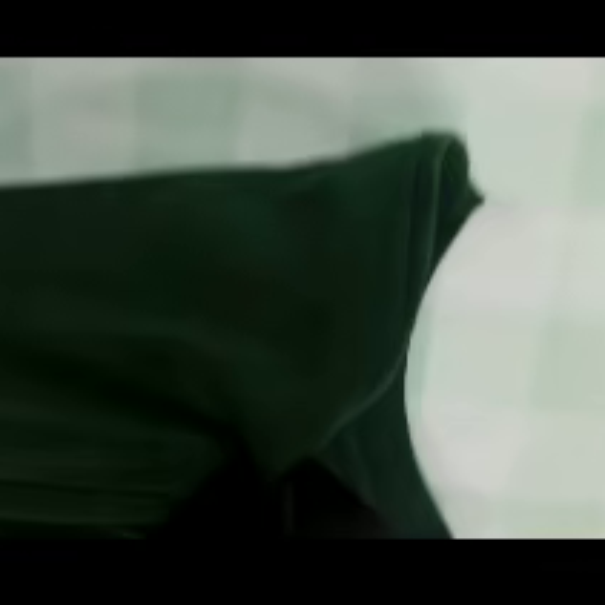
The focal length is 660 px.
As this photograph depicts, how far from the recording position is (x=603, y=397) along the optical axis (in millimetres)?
276

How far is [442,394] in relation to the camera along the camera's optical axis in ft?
0.906

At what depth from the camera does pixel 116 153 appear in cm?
25.5

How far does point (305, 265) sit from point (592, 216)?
11.3 cm

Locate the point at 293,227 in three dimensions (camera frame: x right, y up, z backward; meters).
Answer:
(-0.003, 0.026, -0.231)

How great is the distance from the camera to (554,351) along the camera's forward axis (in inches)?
10.68

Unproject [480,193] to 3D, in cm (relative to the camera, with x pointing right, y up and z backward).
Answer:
(6.7, 4.1, -25.7)

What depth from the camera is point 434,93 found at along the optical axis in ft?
0.821

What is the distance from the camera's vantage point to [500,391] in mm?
276

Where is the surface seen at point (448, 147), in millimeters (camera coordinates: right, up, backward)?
(54, 58, -252)

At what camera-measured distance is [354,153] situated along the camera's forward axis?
0.255 m

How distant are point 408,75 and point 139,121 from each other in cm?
10.3

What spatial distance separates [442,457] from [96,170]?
18.6cm

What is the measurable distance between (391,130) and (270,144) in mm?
45

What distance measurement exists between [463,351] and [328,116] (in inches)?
4.24

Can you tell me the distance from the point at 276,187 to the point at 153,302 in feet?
0.194

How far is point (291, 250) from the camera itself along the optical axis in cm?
23.0

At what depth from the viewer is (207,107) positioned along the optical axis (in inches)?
9.92
